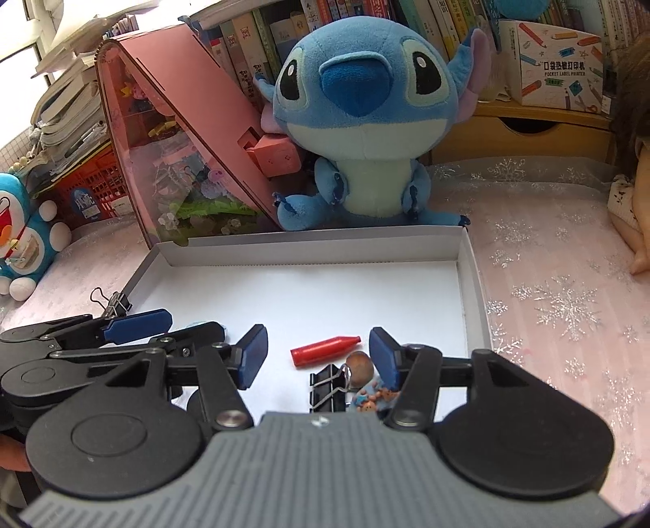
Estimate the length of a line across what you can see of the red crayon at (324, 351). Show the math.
Actual size: about 4.6 cm
Edge pixels: (292, 360), (361, 341)
Size in pixels = sqrt((361 - 292)^2 + (360 - 341)^2) = 72 px
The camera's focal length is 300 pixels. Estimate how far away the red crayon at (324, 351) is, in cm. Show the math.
Depth = focal length * actual size / size in pixels = 300 * 4.6 / 72 = 19.2 cm
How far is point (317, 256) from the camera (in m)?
0.247
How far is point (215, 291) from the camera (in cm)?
25.9
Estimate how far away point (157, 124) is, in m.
0.232
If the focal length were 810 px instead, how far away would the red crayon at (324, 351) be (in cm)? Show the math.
Depth = focal length * actual size / size in pixels = 810 * 4.6 / 72 = 51.7 cm
